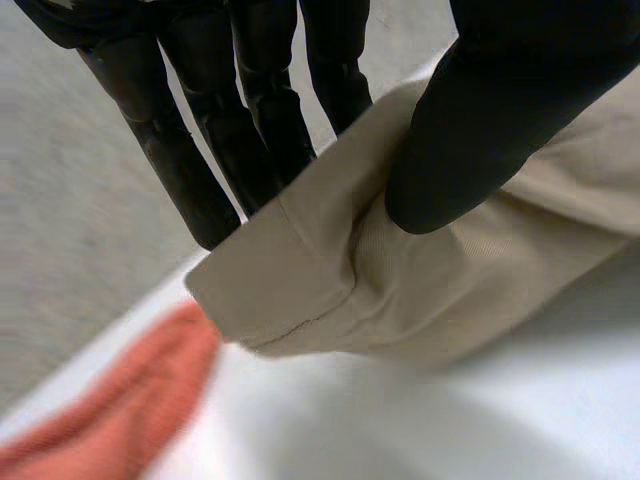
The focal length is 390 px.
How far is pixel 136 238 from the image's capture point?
0.516 metres

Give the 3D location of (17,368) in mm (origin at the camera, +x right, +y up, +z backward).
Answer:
(-356, -147, -457)

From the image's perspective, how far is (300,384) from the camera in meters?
0.227

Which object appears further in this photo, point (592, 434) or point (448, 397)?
point (448, 397)

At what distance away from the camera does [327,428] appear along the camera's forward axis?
192 millimetres

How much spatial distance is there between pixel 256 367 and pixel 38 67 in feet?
1.443

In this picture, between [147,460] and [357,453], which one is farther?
[147,460]

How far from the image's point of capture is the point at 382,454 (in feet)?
0.548

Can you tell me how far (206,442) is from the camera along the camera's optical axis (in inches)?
8.88

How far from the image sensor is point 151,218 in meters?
0.524

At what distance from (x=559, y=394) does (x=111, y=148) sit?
525mm

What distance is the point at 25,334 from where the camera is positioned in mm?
458

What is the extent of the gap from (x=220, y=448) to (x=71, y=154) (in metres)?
0.415

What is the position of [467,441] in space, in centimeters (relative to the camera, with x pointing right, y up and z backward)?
(5.8, -7.8, -15.4)

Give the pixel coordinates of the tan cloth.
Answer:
(299,291)

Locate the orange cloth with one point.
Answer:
[111, 401]

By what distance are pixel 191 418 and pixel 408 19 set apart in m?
0.778

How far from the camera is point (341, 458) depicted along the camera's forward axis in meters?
0.176

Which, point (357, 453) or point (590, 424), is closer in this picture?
point (590, 424)
